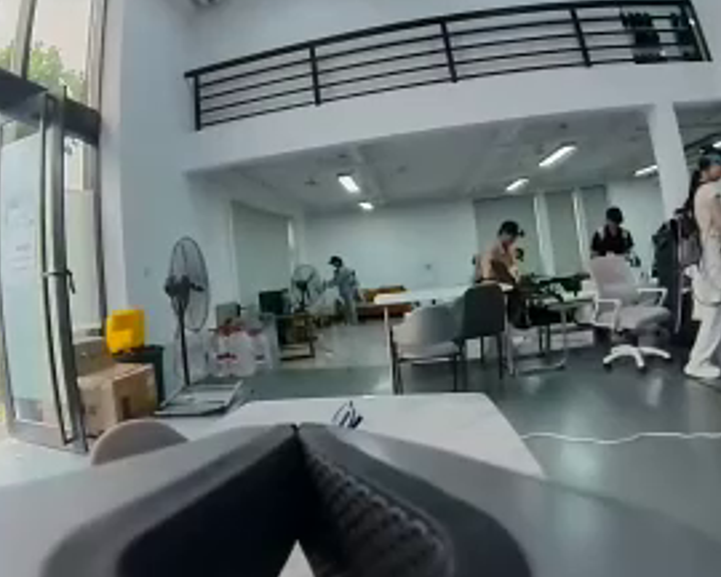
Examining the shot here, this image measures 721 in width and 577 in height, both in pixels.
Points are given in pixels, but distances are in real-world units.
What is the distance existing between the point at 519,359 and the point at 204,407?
276.8 cm

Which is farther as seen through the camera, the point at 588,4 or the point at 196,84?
the point at 196,84

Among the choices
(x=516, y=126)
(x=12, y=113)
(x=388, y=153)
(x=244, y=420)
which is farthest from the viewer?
(x=388, y=153)

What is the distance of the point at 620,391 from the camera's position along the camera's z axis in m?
2.46

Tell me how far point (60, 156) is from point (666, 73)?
5.32 metres

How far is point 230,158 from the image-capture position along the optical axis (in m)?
4.01

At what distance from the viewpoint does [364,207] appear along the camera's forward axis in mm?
6407

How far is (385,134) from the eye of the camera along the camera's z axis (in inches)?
148.20

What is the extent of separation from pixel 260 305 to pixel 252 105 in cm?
294.5

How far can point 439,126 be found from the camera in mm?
3679

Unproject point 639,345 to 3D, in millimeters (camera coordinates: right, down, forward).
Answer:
(2316, 524, 3072)

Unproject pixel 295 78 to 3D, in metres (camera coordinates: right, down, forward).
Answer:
(-0.683, -2.284, 3.955)

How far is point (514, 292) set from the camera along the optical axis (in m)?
3.16

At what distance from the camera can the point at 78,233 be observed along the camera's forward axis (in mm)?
2863

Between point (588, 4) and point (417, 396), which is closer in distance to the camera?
point (417, 396)

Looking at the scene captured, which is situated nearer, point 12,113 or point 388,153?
point 12,113

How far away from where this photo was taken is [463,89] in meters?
3.62

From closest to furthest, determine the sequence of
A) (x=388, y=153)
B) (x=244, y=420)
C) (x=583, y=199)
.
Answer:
(x=244, y=420), (x=388, y=153), (x=583, y=199)

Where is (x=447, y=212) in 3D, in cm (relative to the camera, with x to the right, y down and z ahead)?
(138.1, -117.6, 621.9)

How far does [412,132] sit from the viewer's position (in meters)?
3.72

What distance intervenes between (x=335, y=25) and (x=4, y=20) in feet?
10.62

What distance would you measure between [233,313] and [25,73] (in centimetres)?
359.3

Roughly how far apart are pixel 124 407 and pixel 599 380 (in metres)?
3.21
